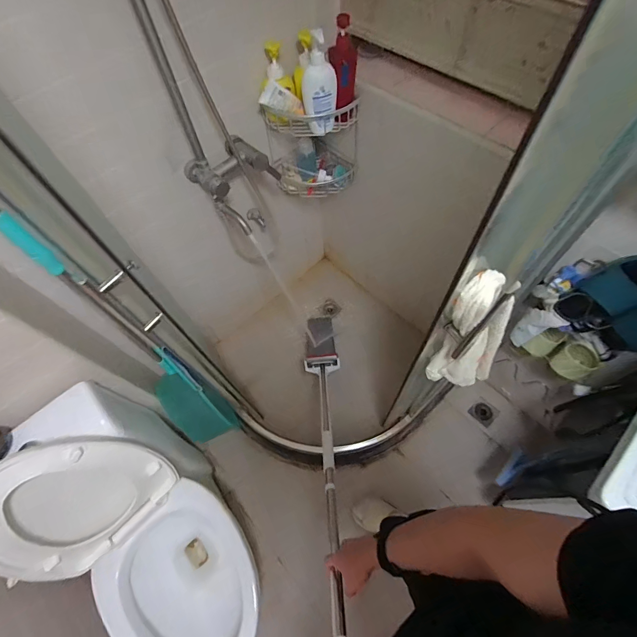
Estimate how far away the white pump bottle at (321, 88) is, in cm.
95.0
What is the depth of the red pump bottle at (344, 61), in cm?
95.7
